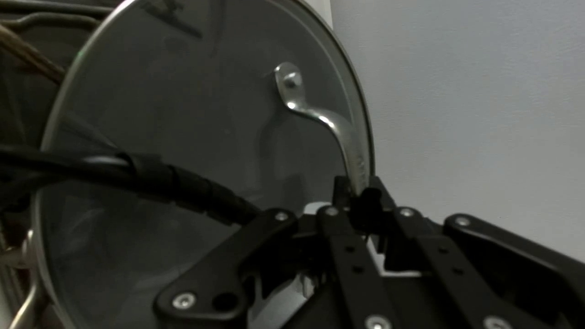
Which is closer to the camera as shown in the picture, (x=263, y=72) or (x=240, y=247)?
(x=240, y=247)

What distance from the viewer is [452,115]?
1.099 ft

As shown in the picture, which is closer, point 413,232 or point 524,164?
point 413,232

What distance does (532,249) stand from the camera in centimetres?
11.0

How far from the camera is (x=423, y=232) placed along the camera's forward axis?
0.391 feet

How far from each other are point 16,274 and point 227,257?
129mm

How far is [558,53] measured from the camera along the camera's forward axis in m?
0.272

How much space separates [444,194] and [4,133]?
365 millimetres

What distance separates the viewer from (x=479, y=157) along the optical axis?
332 mm

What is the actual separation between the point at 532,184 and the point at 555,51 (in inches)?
4.62

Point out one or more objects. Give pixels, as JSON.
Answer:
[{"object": "black cable", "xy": [176, 184]}, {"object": "lid", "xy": [196, 114]}]

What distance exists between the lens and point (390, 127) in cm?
37.5

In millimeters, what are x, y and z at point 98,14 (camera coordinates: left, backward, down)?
(107, -183, -82)

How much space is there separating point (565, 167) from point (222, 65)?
0.996ft

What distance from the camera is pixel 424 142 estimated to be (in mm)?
359

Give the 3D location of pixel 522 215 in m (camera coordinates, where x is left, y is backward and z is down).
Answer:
(-0.221, -0.324, 0.048)

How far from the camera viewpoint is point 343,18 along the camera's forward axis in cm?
36.3
